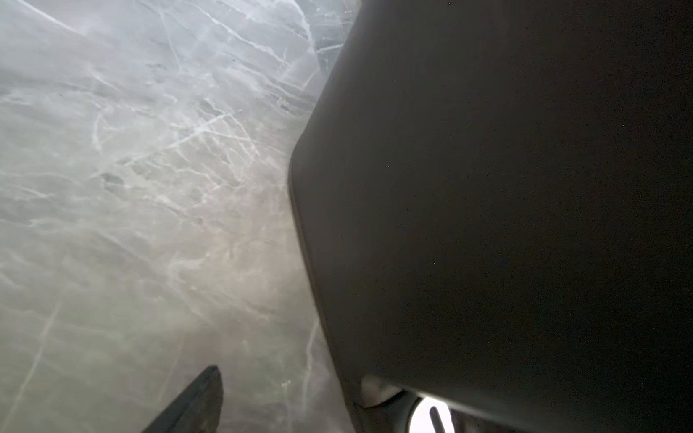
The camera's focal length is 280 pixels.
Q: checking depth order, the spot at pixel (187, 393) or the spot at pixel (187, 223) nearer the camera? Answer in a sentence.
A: That's the spot at pixel (187, 393).
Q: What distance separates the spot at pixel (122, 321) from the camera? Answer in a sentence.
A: I'd estimate 10.0cm.
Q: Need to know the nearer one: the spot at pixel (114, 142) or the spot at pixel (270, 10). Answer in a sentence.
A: That's the spot at pixel (114, 142).
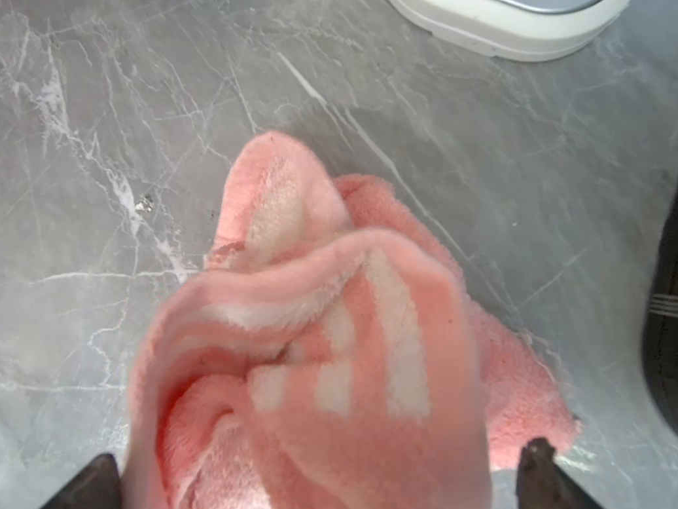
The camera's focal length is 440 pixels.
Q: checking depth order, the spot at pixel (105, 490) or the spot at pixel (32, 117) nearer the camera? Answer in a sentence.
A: That's the spot at pixel (105, 490).
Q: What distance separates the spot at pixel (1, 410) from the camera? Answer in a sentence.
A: I'd estimate 20.2cm.
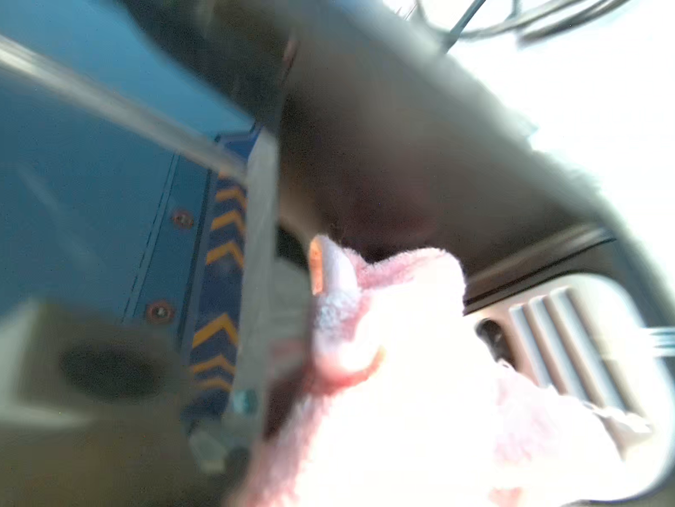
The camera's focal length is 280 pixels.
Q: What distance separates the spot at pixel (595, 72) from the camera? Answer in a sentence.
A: I'd estimate 15.8cm.
